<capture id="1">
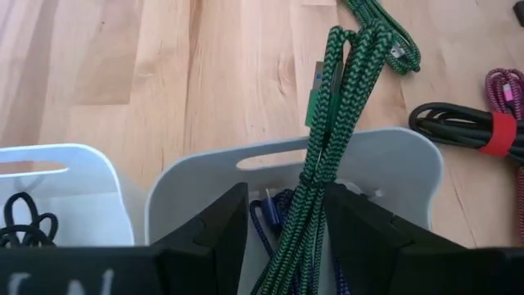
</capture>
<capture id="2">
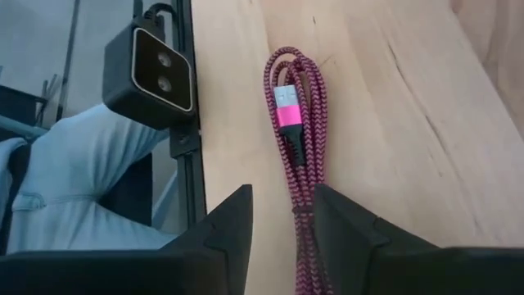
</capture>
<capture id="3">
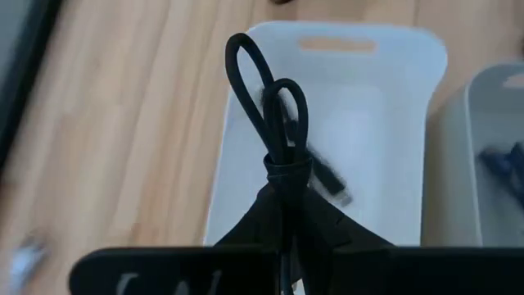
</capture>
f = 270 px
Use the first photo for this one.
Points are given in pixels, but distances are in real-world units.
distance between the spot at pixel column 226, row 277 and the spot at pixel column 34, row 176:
142 mm
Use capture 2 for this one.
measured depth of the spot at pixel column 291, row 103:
130 mm
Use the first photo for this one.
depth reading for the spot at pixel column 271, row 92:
223 mm
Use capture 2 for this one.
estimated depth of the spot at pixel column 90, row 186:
548 mm
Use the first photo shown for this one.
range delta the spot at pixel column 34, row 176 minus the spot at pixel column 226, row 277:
76 mm
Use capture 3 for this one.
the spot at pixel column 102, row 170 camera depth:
269 mm
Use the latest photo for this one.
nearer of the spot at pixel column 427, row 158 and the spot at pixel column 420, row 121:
The spot at pixel column 420, row 121
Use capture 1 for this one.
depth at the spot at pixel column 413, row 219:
140 mm
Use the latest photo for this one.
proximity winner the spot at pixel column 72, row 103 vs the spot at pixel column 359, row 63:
The spot at pixel column 359, row 63
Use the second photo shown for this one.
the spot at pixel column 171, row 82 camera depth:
160 mm
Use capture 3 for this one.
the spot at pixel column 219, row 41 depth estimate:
279 mm
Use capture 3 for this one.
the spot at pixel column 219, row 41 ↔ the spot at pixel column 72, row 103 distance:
175 mm
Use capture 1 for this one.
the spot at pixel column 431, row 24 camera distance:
251 mm
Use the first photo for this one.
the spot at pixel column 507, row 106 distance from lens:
216 mm
